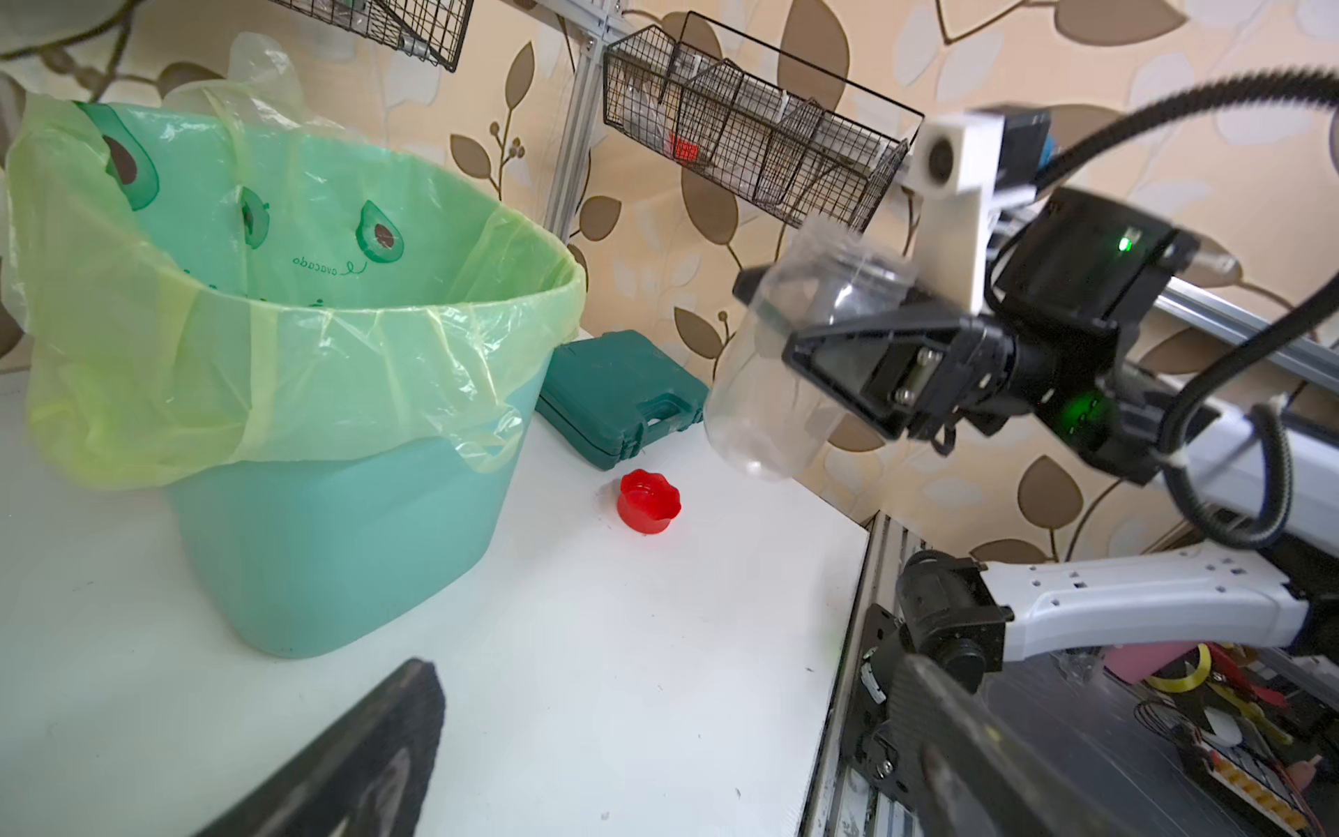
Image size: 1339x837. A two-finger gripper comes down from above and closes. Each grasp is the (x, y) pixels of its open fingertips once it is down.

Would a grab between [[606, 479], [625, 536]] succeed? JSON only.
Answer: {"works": false, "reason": "slips"}

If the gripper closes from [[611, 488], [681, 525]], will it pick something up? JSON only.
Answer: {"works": true}

